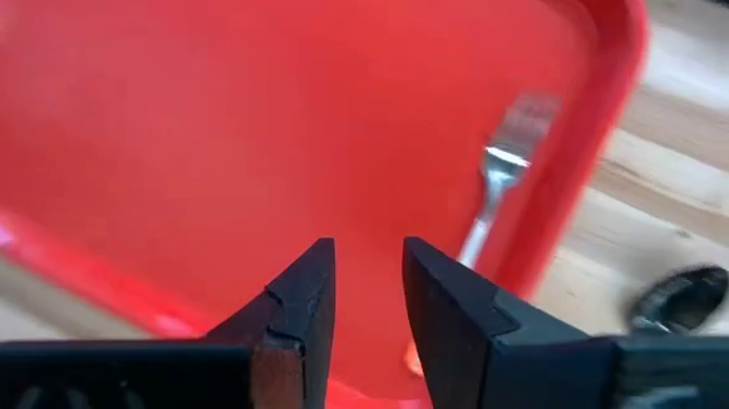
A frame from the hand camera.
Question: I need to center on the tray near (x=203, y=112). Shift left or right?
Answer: To bring the tool in line with the tray near (x=203, y=112), nudge it left.

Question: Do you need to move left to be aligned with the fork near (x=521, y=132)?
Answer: nope

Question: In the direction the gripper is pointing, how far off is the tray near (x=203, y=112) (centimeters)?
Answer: The along-axis distance from the fingertips to the tray near (x=203, y=112) works out to 20.7 cm.

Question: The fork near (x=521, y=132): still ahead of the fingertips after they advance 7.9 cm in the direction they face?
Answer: yep

